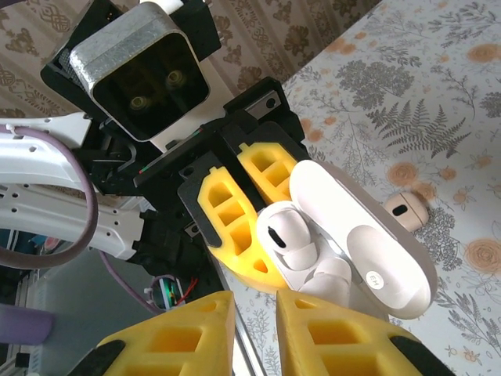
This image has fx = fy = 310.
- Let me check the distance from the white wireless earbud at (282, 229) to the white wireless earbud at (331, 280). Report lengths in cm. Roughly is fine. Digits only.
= 2
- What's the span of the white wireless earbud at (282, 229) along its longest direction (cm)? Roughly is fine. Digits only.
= 3
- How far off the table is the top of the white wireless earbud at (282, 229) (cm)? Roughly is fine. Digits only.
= 34
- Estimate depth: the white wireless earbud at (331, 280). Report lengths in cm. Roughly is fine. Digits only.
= 9
